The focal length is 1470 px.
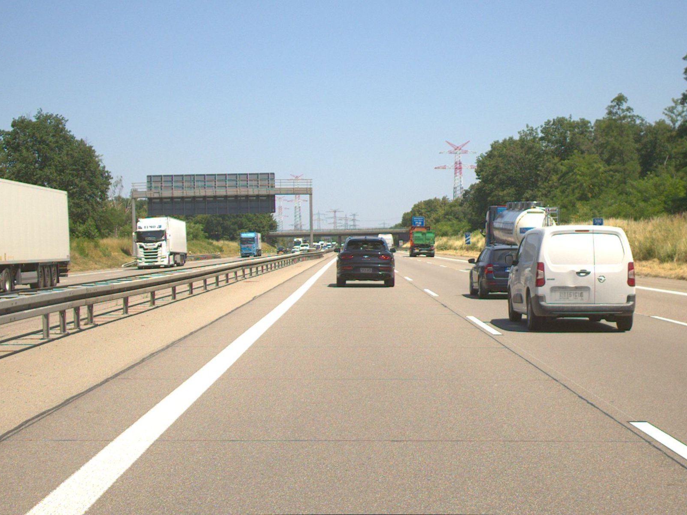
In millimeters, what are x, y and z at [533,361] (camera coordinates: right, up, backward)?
(2415, -1311, -18651)

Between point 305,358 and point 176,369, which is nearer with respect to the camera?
point 176,369

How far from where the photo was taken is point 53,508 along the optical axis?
8.39 metres

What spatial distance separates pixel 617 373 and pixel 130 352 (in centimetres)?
664

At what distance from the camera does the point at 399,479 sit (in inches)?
372

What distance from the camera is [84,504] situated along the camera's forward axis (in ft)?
28.3

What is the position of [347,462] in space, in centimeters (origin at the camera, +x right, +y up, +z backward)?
(3, -141, -1015)

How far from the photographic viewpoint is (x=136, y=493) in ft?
29.3

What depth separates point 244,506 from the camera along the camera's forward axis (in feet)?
27.8

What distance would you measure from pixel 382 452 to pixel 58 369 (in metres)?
7.76

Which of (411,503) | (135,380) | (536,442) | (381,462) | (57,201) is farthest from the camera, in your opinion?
(57,201)

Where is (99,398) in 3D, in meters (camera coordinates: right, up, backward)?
(-2.33, -1.34, -14.10)

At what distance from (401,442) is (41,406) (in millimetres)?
3915

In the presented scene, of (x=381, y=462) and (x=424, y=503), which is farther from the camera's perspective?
(x=381, y=462)

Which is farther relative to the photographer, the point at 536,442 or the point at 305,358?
the point at 305,358

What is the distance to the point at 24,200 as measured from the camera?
167ft

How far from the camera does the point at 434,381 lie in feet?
52.5

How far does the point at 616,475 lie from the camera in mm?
9605

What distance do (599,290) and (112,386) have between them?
10226 millimetres

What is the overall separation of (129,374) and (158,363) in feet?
4.27

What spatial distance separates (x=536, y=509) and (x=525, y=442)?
107 inches

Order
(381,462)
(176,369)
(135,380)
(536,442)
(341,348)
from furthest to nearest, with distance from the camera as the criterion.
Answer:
(341,348) → (176,369) → (135,380) → (536,442) → (381,462)

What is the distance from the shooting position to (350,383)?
1570cm
